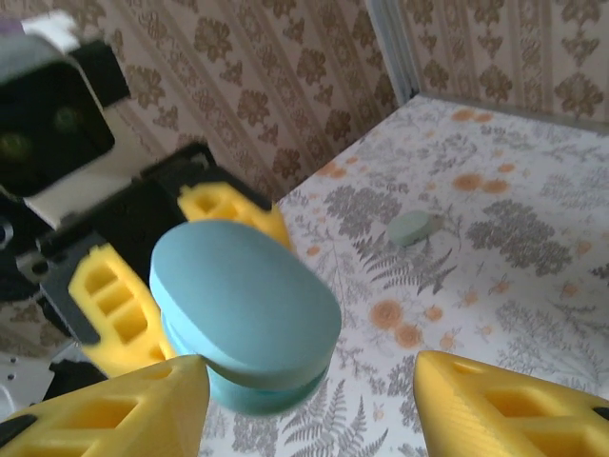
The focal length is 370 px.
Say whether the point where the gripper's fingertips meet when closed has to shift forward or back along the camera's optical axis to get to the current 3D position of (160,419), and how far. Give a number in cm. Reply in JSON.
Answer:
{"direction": "back", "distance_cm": 2.8}

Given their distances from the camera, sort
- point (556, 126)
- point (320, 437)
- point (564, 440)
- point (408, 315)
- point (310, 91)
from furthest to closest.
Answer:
point (310, 91), point (556, 126), point (408, 315), point (320, 437), point (564, 440)

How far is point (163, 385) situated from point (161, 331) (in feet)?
0.157

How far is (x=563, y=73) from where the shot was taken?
53.2cm

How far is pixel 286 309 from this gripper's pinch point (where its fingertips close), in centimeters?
1.6

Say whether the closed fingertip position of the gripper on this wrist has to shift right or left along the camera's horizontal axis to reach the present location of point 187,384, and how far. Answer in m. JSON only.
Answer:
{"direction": "left", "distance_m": 0.027}

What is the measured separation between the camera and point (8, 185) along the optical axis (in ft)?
0.479

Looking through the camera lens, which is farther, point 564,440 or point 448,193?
point 448,193

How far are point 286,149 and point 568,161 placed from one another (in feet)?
1.615

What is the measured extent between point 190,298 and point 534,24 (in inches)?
24.95

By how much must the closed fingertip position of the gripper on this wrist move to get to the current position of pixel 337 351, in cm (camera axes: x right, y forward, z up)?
(3.5, 35.3, -11.3)

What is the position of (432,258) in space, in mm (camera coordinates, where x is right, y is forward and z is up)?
(161, 479, -39)

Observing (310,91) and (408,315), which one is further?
(310,91)

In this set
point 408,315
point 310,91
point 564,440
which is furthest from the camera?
point 310,91

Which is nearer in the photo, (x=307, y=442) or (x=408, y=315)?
(x=307, y=442)

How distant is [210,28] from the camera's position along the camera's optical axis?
0.620 m

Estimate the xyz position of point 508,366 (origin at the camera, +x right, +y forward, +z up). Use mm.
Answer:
(193, 353, -132)

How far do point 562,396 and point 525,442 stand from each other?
1.9 centimetres

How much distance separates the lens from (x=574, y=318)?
1.168 ft

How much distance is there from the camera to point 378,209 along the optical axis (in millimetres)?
588

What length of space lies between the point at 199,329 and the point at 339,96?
30.06 inches

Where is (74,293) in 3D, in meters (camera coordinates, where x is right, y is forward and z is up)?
(-0.080, 0.127, -0.023)

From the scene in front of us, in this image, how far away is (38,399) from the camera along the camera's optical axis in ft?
1.248

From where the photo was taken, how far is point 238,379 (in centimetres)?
8.8

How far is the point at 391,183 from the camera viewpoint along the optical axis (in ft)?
2.031

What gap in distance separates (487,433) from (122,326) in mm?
111

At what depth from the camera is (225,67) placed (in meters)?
0.657
